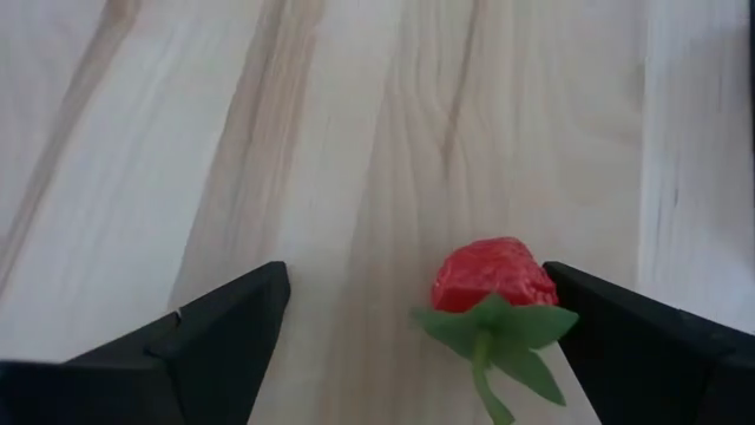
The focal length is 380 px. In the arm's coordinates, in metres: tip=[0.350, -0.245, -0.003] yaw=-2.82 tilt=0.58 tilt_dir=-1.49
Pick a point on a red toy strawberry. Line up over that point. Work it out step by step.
Red toy strawberry: at (497, 319)
Where the gripper would land: (411, 283)
Offset right in the picture ≈ 0.013 m
Offset up in the picture ≈ -0.009 m
Picture right, in the arm's axes = (cos(yaw), sin(yaw)) = (cos(-2.82), sin(-2.82)) = (-0.949, -0.316)
Picture up, in the arm's axes = (-sin(yaw), cos(yaw)) = (0.316, -0.949)
Move = offset right × picture right + offset up × picture up = 0.013 × (-0.949, -0.316) + (-0.009) × (0.316, -0.949) = (-0.015, 0.004) m
Target = tip + move = (0.350, -0.245) + (-0.015, 0.004) = (0.335, -0.241) m
Distance to move = √((-0.015)² + 0.004²) = 0.016 m
Lined up already (within 0.02 m)? 0.016 < 0.02, so yes
